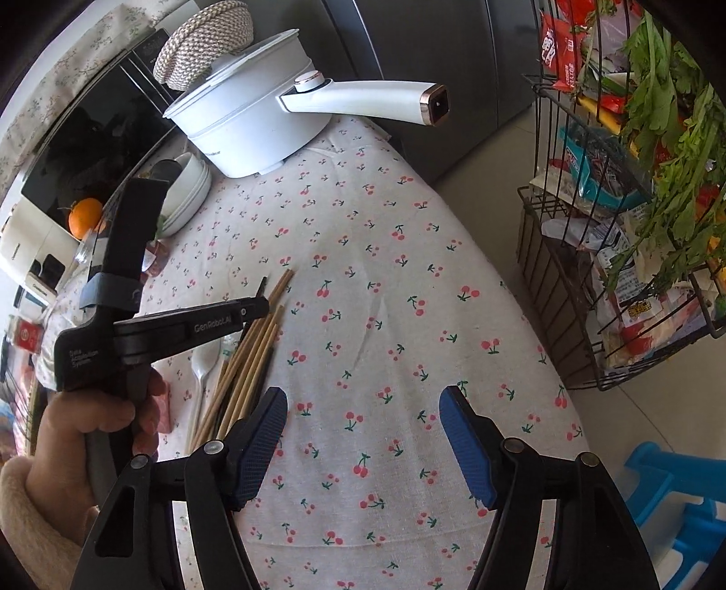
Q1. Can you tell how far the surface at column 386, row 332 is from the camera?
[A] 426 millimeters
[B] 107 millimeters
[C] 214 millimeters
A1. [C] 214 millimeters

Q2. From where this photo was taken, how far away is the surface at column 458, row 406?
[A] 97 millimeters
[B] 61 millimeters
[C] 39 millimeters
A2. [A] 97 millimeters

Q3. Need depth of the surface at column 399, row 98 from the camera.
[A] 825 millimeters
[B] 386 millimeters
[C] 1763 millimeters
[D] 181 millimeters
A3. [D] 181 millimeters

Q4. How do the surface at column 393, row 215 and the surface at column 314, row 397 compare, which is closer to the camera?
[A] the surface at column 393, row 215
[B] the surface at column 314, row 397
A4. [B] the surface at column 314, row 397

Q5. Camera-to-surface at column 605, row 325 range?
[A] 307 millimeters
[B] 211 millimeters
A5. [B] 211 millimeters

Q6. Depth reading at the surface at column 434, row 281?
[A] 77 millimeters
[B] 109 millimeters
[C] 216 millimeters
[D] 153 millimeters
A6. [C] 216 millimeters

